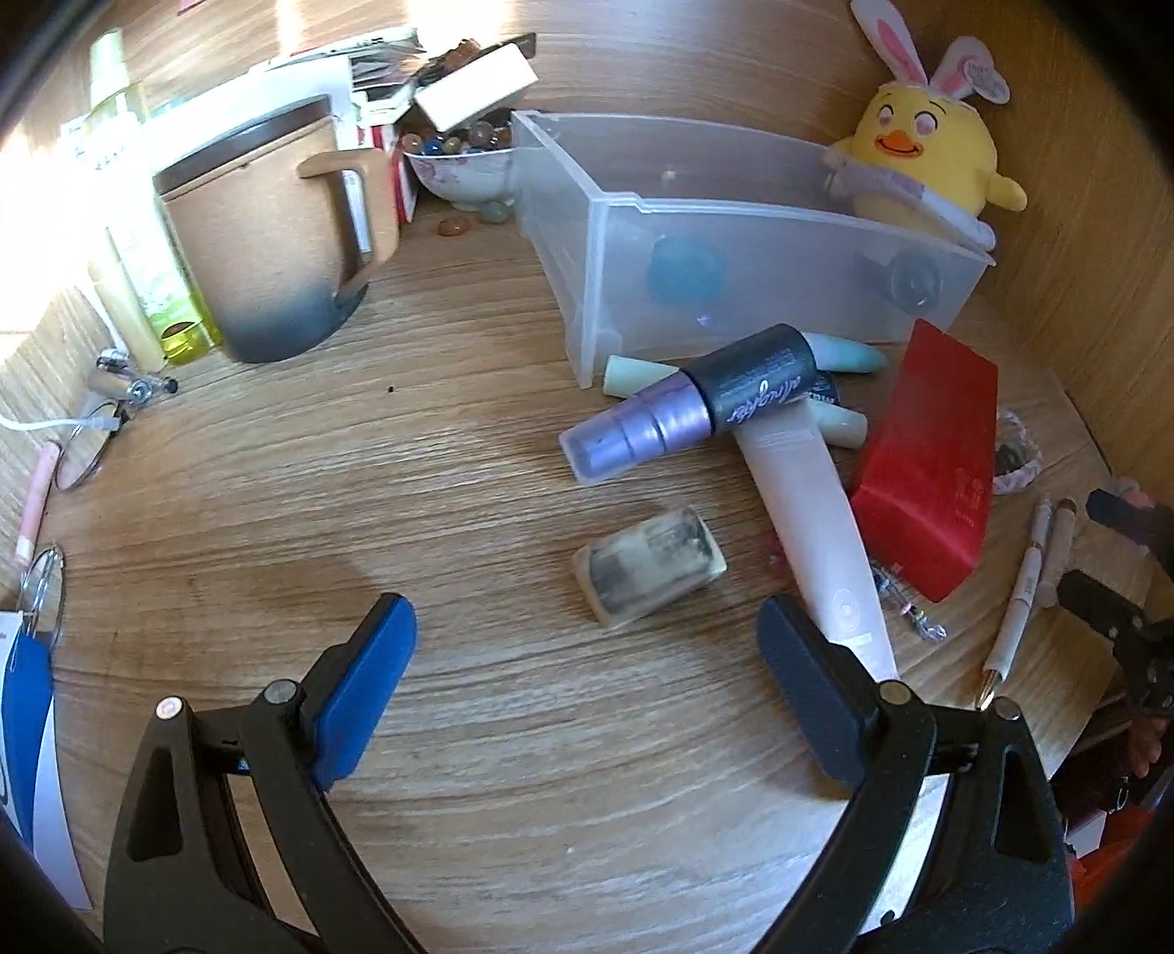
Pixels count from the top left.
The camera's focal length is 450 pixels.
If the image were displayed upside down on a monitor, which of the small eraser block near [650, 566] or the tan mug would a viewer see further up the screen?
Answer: the small eraser block
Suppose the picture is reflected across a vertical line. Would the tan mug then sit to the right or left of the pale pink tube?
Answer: right
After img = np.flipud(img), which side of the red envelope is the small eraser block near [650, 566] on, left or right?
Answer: left
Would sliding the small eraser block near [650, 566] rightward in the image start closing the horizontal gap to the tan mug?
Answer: no
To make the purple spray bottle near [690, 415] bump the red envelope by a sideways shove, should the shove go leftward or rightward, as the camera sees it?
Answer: rightward
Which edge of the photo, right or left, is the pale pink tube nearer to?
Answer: right
